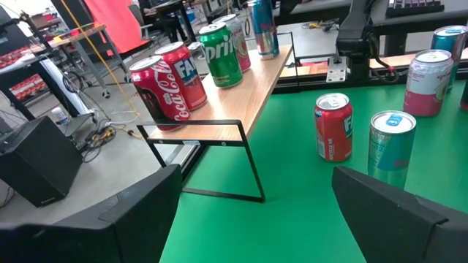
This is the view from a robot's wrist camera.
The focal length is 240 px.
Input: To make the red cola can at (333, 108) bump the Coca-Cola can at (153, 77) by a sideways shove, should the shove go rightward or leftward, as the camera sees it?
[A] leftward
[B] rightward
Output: [A] leftward
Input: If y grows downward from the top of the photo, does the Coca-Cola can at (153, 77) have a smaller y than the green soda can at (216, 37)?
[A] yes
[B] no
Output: [B] no
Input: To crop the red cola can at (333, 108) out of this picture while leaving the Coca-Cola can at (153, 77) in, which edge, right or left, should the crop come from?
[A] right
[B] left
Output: [A] right
